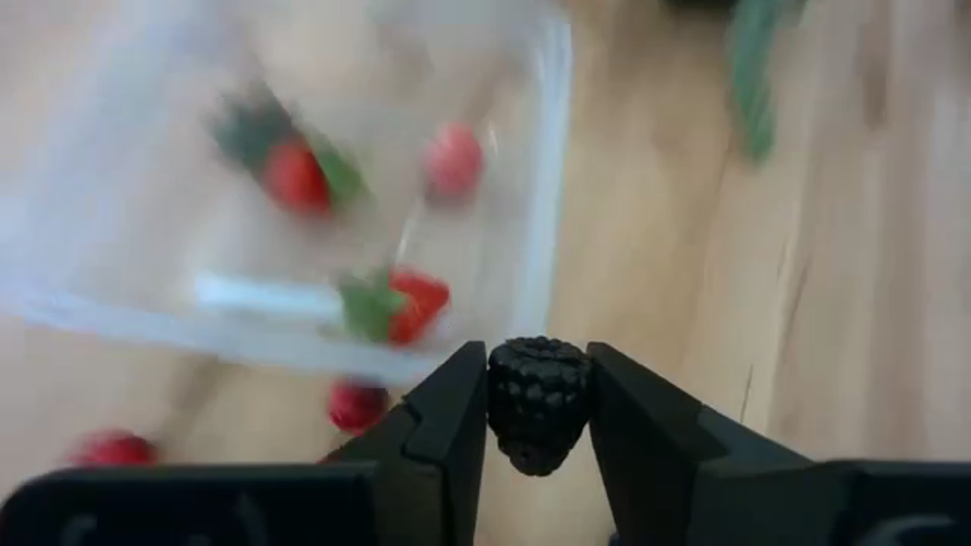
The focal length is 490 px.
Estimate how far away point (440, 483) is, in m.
0.06
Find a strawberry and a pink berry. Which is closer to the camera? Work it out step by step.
Strawberry: at (396, 302), depth ≈ 22.4 cm
Pink berry: at (452, 156), depth ≈ 26.5 cm
Depths: 22.4 < 26.5
Answer: strawberry
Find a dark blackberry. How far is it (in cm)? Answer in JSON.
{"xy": [540, 369], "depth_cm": 10.0}
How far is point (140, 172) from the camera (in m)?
0.25
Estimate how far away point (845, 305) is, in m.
0.27
